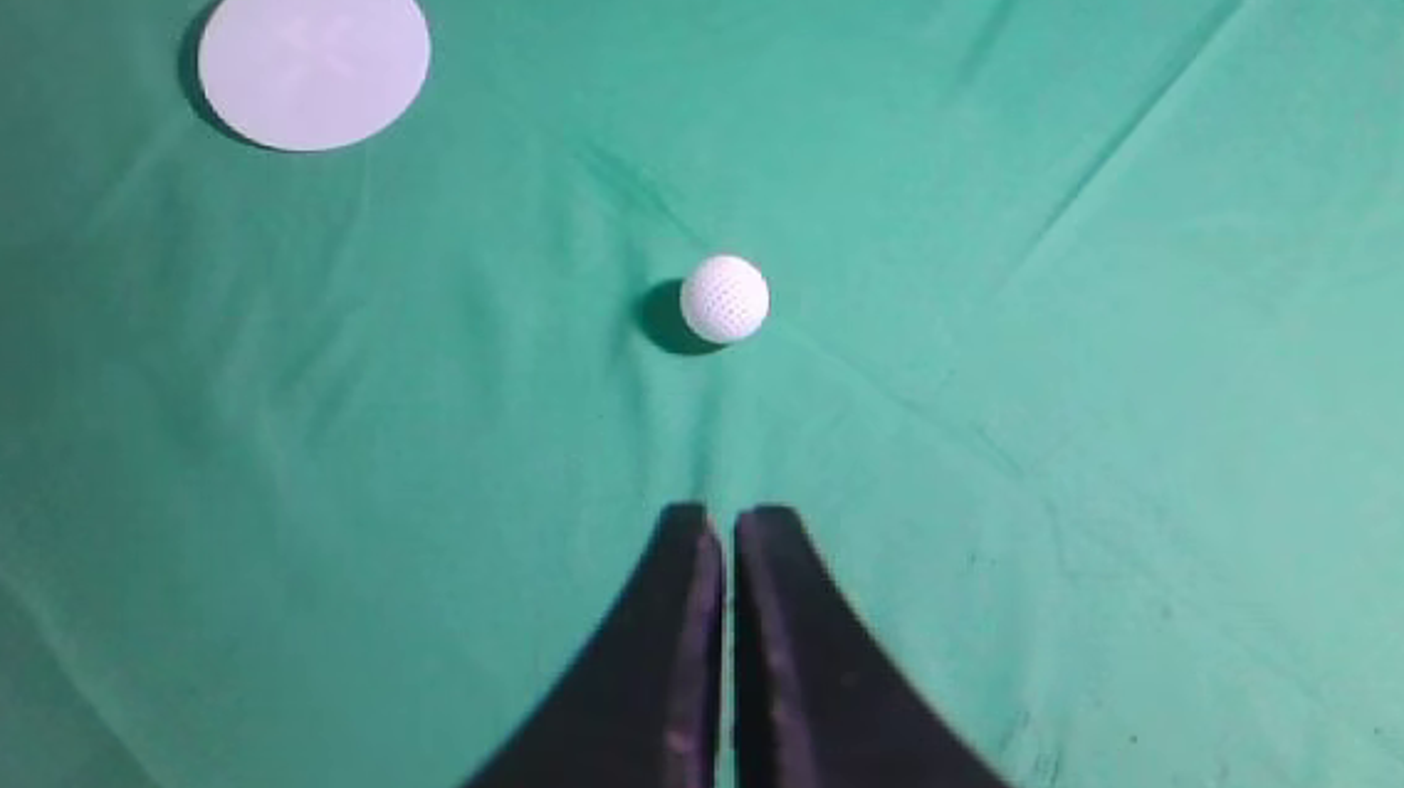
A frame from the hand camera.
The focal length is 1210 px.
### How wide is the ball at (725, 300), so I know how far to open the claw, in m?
0.042m

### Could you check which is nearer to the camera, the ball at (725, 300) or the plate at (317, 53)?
the ball

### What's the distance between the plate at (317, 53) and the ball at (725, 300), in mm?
282mm

